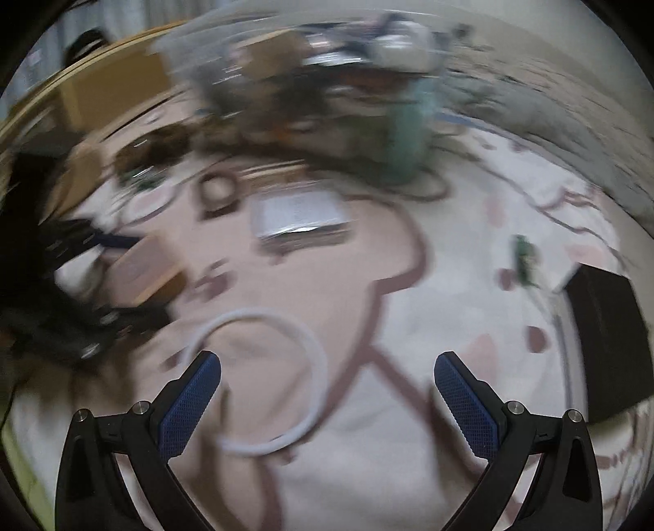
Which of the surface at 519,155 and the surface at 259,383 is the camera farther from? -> surface at 519,155
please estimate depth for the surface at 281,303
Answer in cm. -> 15
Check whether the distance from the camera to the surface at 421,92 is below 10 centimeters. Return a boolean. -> False
